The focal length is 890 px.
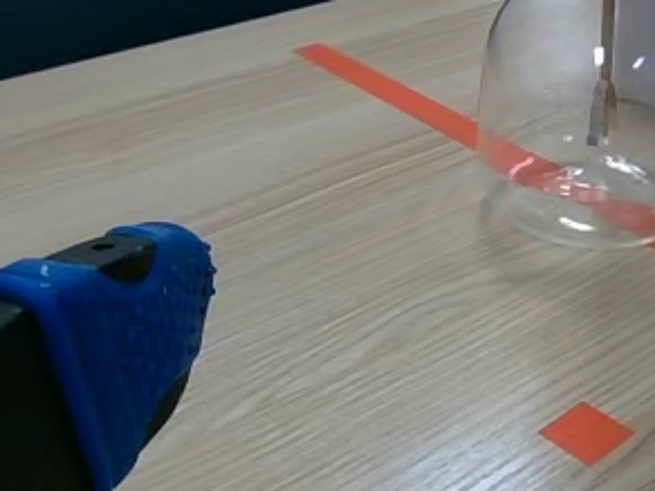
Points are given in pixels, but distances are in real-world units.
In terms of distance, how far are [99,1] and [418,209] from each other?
12.20 inches

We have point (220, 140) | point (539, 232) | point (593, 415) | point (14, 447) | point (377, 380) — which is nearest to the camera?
point (14, 447)

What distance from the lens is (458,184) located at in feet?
1.23

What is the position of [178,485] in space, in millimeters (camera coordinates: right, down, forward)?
(-39, 65, 247)

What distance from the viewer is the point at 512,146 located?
1.049 feet

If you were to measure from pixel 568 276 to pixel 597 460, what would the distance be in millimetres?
90

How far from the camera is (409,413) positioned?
10.25 inches

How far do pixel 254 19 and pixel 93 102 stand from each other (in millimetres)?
177

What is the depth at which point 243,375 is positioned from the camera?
28.3cm

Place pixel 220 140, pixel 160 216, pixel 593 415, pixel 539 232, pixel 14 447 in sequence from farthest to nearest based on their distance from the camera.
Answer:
pixel 220 140 → pixel 160 216 → pixel 539 232 → pixel 593 415 → pixel 14 447

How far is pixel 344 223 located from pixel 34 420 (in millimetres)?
272

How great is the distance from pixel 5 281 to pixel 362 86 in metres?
0.40

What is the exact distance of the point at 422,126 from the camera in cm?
42.8

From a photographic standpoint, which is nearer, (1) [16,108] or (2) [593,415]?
(2) [593,415]

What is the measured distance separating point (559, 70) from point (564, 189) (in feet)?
0.14

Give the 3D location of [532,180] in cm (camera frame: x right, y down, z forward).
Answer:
(7.6, -2.4, 31.9)

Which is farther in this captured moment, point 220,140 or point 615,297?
point 220,140

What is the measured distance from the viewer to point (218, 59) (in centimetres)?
52.1

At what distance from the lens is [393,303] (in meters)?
0.31

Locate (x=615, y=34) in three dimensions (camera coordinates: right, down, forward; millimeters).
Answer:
(96, -71, 286)

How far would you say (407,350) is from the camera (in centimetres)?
28.5

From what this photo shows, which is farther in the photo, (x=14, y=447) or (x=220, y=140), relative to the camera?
(x=220, y=140)

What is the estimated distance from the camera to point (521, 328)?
0.29 meters
